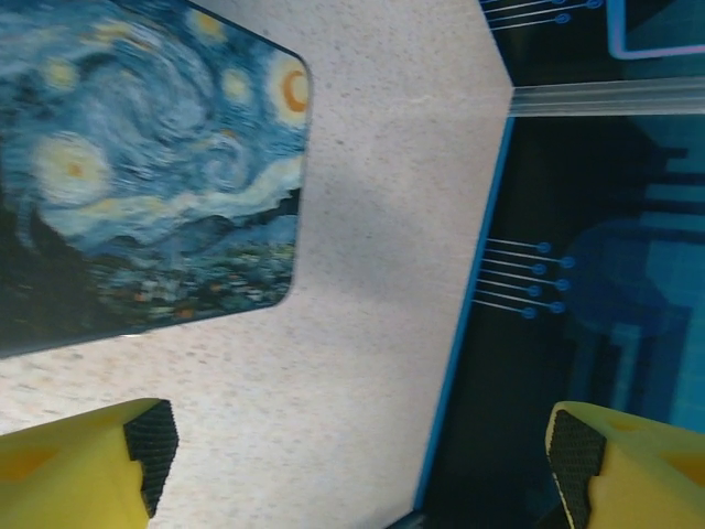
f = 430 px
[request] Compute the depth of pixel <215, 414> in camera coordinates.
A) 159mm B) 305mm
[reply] B
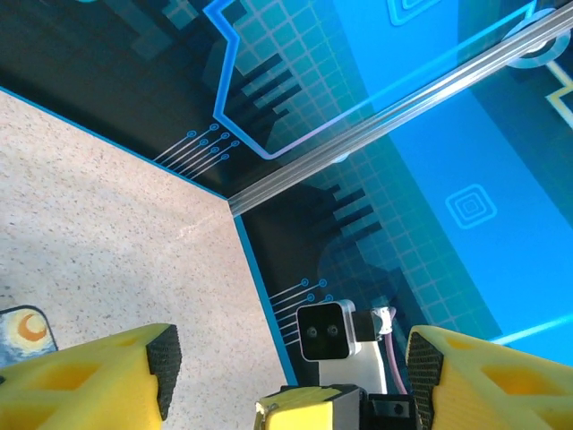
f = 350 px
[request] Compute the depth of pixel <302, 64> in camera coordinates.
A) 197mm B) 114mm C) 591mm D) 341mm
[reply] C
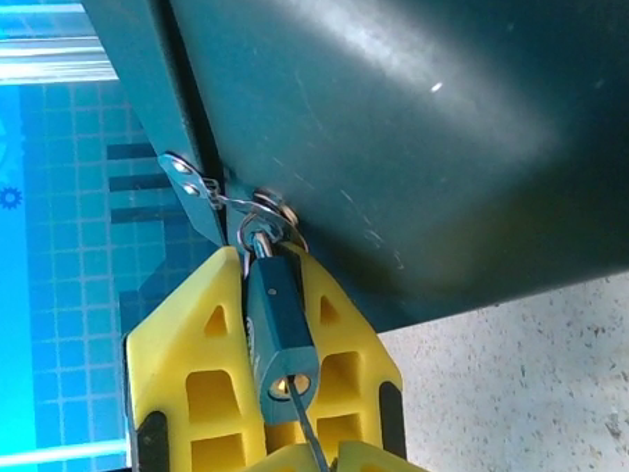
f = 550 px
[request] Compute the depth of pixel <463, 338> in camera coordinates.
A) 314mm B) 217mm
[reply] A
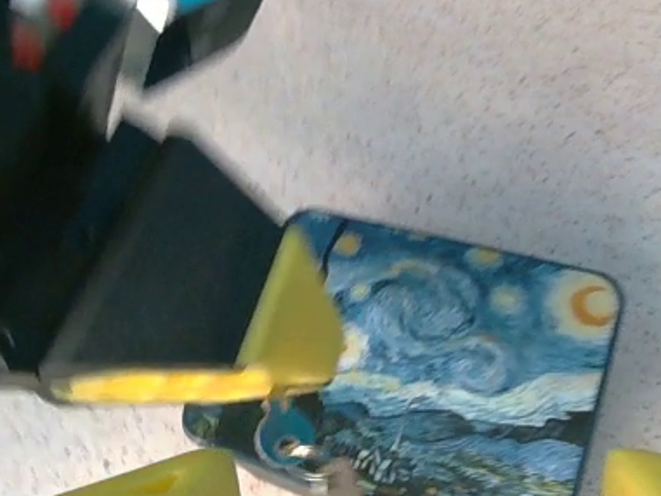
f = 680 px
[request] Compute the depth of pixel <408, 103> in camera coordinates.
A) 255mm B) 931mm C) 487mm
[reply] C
